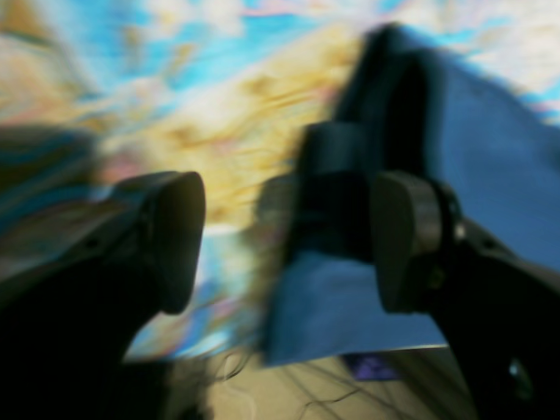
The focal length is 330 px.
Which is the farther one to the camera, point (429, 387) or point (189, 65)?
point (429, 387)

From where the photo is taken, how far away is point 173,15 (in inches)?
4.62

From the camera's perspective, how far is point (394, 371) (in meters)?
0.404

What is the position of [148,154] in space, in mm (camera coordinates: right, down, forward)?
(-48, -20, 126)

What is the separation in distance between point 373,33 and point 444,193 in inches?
3.82

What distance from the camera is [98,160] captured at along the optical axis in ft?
0.397

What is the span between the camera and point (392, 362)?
410mm

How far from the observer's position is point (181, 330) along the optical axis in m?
0.147

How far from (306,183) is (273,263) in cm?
4.0

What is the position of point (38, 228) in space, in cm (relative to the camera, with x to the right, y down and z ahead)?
(-8.4, 0.6, 12.0)

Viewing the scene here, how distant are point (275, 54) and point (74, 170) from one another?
0.085 meters

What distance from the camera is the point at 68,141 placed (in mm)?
117

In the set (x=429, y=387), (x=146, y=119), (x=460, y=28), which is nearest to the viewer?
(x=146, y=119)

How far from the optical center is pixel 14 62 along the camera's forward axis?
0.351 feet

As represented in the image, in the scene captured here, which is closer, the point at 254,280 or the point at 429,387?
the point at 254,280

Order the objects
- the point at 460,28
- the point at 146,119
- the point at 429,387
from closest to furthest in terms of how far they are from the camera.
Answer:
the point at 146,119
the point at 460,28
the point at 429,387

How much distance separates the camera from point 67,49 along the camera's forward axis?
0.110 meters

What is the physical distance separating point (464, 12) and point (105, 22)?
0.513 feet

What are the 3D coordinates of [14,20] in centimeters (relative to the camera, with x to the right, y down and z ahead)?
(-8.0, -5.7, 10.4)

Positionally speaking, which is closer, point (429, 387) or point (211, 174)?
point (211, 174)

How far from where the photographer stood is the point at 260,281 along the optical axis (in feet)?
0.505

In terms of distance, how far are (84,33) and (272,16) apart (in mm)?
65

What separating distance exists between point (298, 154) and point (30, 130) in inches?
3.77
